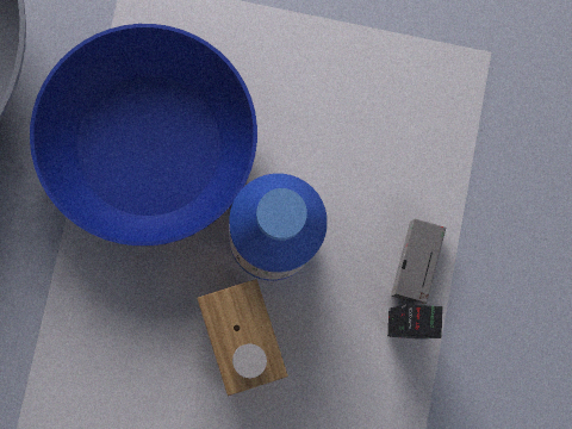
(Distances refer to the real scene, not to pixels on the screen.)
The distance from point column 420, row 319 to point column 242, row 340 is 116 mm.
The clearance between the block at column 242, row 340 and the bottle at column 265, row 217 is 6 mm.
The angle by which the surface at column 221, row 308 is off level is 0°.
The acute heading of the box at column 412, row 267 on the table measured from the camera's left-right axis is 74°.
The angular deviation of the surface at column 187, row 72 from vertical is 46°.
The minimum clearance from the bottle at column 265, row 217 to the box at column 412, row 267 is 63 mm.
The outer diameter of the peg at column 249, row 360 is 21 mm.
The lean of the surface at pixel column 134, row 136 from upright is 90°.
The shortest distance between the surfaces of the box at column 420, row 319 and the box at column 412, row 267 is 4 mm.
